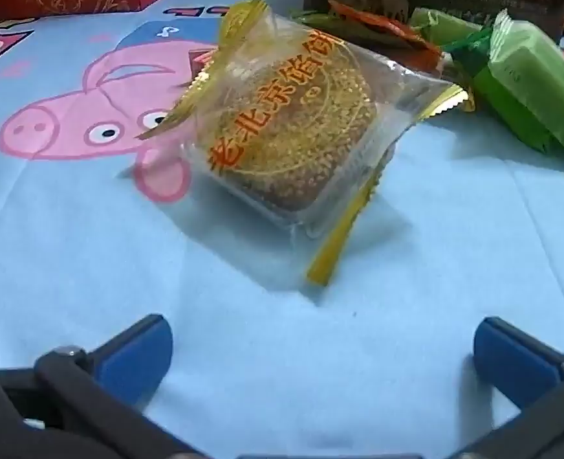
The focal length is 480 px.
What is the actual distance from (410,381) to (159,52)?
28.3 cm

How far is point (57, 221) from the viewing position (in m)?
0.20

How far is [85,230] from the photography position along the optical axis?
0.638ft

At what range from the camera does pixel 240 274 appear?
18.2 centimetres

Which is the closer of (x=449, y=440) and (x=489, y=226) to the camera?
(x=449, y=440)

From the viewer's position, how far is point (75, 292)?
171mm

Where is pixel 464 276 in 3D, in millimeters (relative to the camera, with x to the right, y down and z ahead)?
(66, 17, 167)

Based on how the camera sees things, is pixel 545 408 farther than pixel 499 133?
No

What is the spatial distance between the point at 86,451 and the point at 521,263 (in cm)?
16.0

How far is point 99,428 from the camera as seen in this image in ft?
0.23

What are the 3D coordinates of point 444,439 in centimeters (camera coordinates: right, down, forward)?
(4.6, 6.1, 12.4)

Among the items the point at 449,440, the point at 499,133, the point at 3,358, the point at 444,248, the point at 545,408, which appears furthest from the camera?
the point at 499,133

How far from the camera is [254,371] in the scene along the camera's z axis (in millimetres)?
147

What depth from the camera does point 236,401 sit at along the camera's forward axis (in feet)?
0.46

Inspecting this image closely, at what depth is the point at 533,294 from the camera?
157 mm

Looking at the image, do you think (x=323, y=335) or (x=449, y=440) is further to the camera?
(x=323, y=335)

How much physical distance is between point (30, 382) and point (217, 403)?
65 mm

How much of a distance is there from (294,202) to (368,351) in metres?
0.06

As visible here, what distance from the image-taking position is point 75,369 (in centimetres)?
8.9

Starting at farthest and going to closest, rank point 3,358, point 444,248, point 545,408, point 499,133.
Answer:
point 499,133 > point 444,248 > point 3,358 > point 545,408

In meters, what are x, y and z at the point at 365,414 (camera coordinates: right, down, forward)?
(0.024, 0.055, 0.134)

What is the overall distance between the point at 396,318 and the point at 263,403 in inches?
2.14
